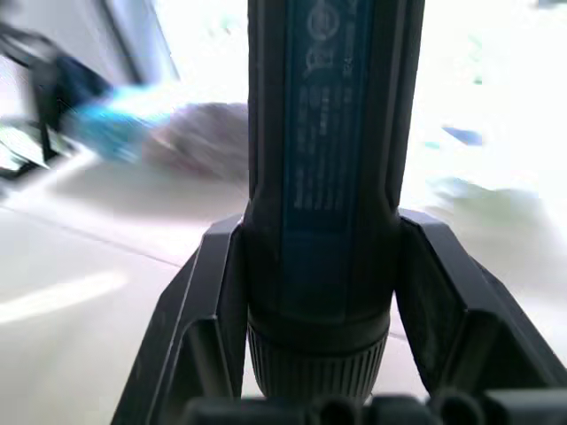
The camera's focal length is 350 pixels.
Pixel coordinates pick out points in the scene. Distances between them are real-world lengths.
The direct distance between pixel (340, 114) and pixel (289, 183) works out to 1.6 centimeters.
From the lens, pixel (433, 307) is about 6.5 centimeters away.
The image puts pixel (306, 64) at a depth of 6.2 centimeters.
